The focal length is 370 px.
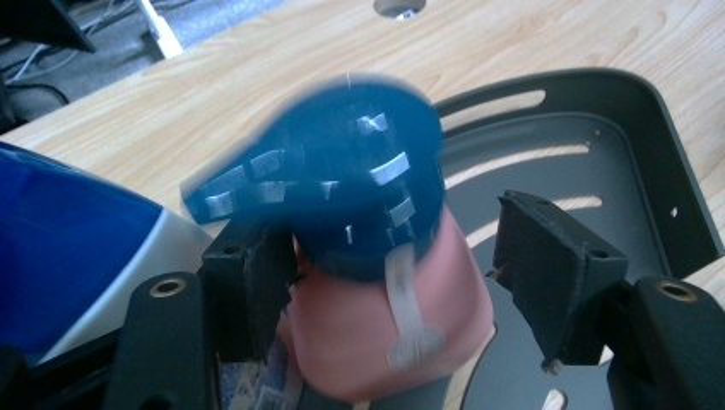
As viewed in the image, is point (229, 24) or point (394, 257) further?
point (229, 24)

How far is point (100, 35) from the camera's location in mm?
1477

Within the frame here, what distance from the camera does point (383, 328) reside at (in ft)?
0.38

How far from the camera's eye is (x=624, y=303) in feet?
0.23

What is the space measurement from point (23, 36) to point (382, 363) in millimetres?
1880

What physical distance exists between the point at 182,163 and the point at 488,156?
0.22 meters

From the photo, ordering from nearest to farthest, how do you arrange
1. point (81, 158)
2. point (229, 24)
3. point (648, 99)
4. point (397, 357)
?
point (397, 357)
point (648, 99)
point (81, 158)
point (229, 24)

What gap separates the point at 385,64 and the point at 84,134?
25.3 centimetres

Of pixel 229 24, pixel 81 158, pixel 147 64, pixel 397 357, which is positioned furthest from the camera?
pixel 229 24

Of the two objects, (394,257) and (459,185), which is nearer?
(394,257)

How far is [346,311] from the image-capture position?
9.8 cm

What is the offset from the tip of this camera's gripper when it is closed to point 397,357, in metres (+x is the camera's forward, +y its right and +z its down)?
(0.004, 0.001, 0.042)

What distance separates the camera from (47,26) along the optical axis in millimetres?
1283

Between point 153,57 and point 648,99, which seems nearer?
point 648,99

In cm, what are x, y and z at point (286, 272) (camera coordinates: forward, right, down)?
(9.0, -1.8, 1.6)

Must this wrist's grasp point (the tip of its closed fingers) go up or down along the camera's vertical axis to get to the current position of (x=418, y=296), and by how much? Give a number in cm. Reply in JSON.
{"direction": "down", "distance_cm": 2.1}

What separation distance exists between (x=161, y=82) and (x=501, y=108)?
285 mm

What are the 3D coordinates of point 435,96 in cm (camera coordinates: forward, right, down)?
(27.8, 5.6, -8.1)

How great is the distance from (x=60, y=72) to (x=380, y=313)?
5.890 feet

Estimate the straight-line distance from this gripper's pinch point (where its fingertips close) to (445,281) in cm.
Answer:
2.3

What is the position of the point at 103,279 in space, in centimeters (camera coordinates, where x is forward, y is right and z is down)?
(7.3, -5.1, 1.5)

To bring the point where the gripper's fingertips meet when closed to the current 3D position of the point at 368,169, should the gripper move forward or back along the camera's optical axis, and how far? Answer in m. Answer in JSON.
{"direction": "back", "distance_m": 0.038}

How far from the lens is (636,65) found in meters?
0.27

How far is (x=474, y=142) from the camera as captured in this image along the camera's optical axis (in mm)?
246

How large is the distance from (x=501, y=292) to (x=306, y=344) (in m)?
0.12

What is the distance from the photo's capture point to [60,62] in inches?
56.18

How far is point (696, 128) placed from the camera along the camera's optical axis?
0.24 meters
